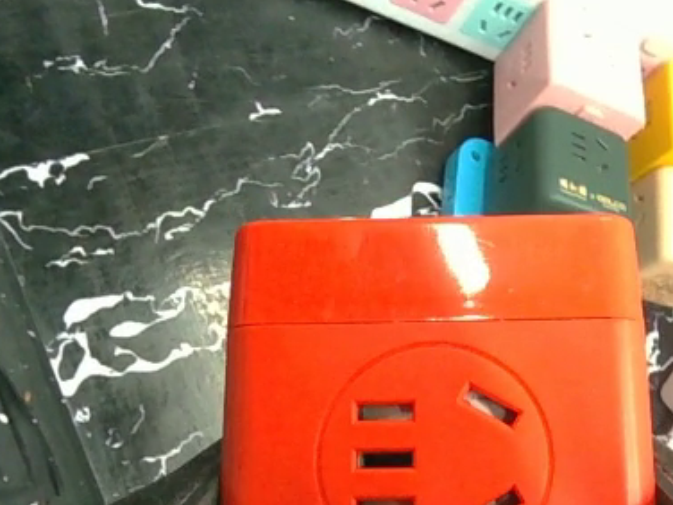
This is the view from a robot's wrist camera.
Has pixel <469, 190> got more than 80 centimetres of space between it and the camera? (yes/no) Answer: no
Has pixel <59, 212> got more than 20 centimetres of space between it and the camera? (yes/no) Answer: yes
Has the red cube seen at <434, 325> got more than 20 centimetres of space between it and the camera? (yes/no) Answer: no
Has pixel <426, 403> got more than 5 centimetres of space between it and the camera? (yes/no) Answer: yes
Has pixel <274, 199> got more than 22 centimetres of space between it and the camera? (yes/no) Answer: yes
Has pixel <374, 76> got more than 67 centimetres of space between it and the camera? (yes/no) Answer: no
